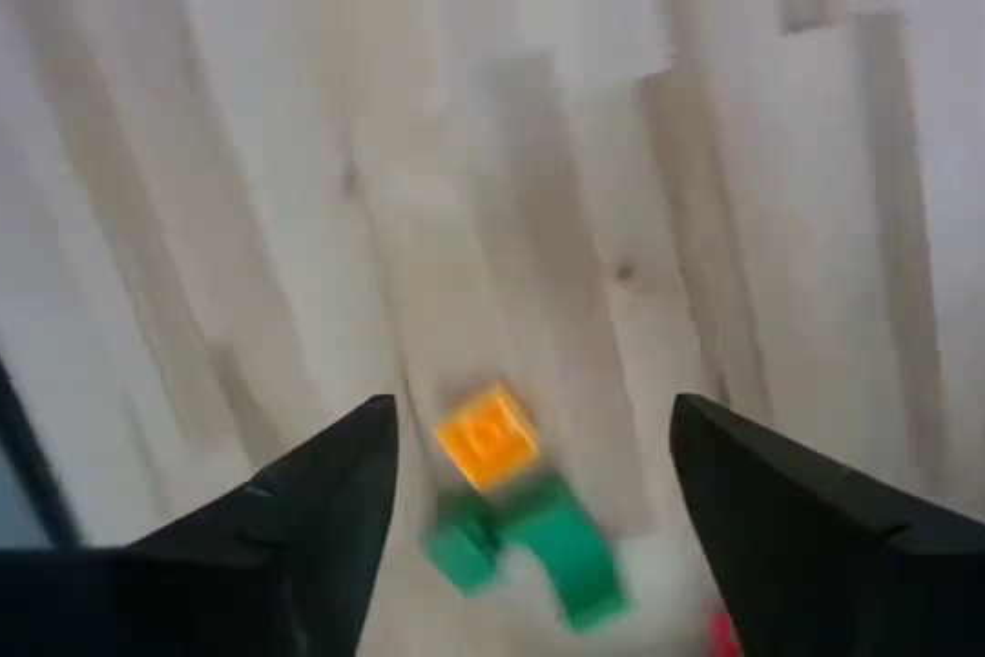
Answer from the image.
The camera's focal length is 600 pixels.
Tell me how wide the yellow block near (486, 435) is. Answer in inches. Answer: 1.4 in
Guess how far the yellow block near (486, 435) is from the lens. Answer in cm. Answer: 25.2 cm or so.
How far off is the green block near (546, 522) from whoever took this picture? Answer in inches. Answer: It's roughly 10.1 in from the lens.
